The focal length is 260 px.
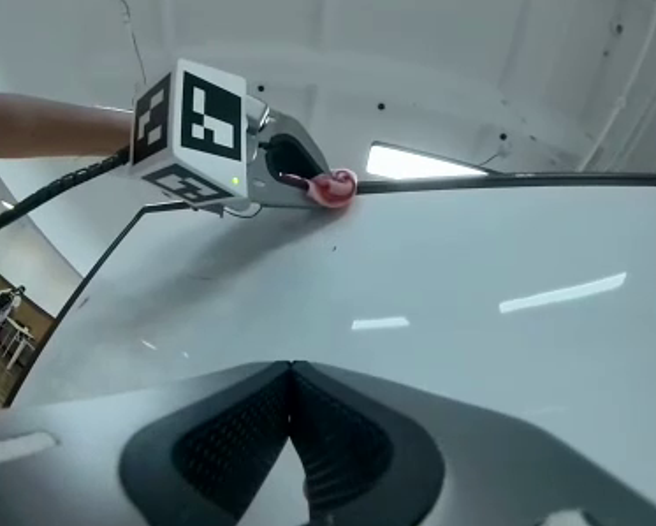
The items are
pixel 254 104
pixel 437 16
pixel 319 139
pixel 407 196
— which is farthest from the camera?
pixel 319 139

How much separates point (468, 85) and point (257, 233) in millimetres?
2223

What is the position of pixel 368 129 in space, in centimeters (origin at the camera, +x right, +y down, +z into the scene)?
(37.0, -113.7, 211.9)

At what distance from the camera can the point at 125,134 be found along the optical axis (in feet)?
0.606

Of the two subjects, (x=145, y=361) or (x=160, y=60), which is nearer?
(x=145, y=361)

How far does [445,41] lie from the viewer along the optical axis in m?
1.478

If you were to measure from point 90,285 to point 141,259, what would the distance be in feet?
0.365

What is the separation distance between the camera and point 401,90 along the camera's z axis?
180.4cm

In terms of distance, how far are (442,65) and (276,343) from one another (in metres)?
2.254

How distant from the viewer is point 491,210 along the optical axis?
0.651 ft

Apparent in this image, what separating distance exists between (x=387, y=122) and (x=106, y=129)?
2.252 m

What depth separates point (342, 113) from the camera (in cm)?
203.4

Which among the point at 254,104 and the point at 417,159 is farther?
the point at 417,159

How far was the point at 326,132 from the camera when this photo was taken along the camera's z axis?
219.5cm

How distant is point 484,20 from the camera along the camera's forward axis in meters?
1.299

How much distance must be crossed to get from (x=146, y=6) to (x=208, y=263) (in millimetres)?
2826

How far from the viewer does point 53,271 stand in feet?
11.762

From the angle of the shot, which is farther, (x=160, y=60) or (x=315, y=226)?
(x=160, y=60)

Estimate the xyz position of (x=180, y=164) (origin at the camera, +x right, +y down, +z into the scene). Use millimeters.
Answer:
(-84, -55, 130)

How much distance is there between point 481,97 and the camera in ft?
5.610

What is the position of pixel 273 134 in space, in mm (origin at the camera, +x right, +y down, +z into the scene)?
(-47, -114, 215)

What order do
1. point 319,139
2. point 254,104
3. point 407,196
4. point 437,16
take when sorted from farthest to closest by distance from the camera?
point 319,139, point 437,16, point 407,196, point 254,104

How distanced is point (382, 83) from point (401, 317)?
2.163 m
